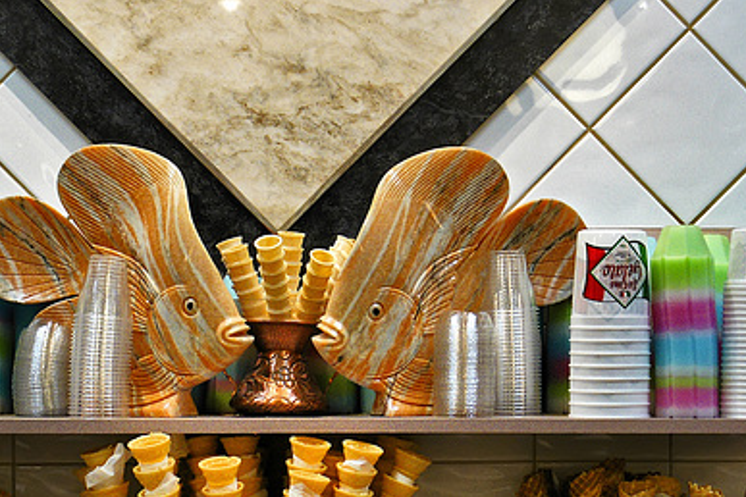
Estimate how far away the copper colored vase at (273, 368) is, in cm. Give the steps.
Edge pixels: (277, 320), (277, 416)
True size ≈ 12.9 cm
Size in pixels = 416 - 320 = 96 px
Focal length ≈ 1050 px
Depth = focal length * true size / size in pixels = 1050 * 12.9 / 96 = 141.1 cm
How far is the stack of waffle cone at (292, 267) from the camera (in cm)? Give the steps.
Edge pixels: (281, 231), (293, 304)
True size ≈ 10.2 cm
Size in pixels = sqrt((293 - 281)^2 + (304 - 231)^2) = 74 px
Depth = focal length * true size / size in pixels = 1050 * 10.2 / 74 = 144.7 cm
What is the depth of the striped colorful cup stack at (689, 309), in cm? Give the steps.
Edge pixels: (683, 225), (686, 417)
True size ≈ 25.6 cm
Size in pixels = sqrt((686 - 683)^2 + (417 - 225)^2) = 192 px
Depth = focal length * true size / size in pixels = 1050 * 25.6 / 192 = 140.0 cm
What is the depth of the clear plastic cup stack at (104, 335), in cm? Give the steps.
Edge pixels: (106, 251), (97, 418)
True size ≈ 21.8 cm
Size in pixels = sqrt((106 - 97)^2 + (418 - 251)^2) = 167 px
Depth = focal length * true size / size in pixels = 1050 * 21.8 / 167 = 137.1 cm
